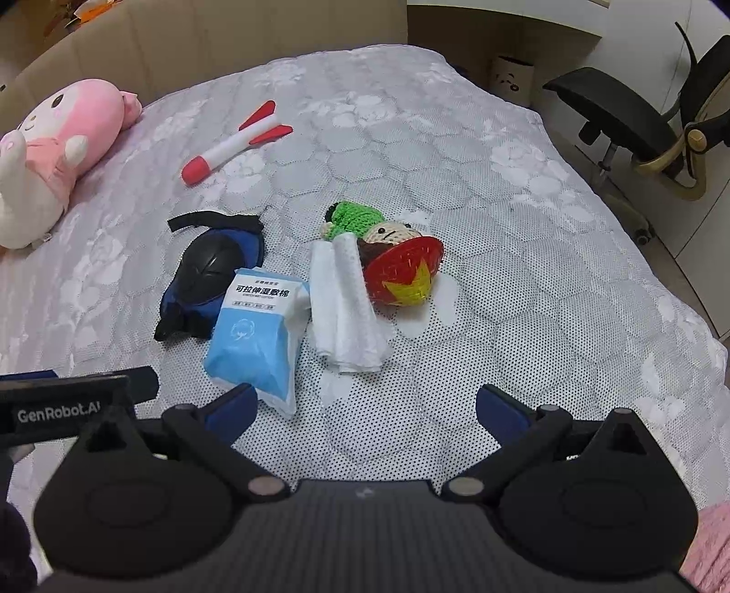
Whats the length of the folded white cloth located at (347, 306)
Round it. Answer: 11 centimetres
How far apart are the black cap located at (212, 269) and the folded white cloth located at (347, 306) in real space, point to point? Round it. Answer: 14 centimetres
